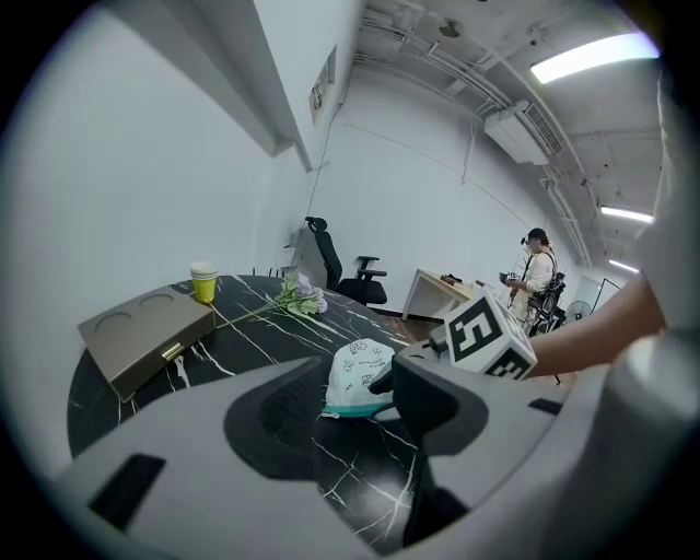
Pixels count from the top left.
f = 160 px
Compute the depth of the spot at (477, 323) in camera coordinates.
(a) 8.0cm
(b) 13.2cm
b
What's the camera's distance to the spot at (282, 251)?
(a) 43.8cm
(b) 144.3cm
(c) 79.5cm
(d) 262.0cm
b
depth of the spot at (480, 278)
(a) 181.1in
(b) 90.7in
b
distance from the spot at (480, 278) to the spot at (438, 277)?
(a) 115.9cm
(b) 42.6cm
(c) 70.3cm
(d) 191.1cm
a
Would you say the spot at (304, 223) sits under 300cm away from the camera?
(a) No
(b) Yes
b
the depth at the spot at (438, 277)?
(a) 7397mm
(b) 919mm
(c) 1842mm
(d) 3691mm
c
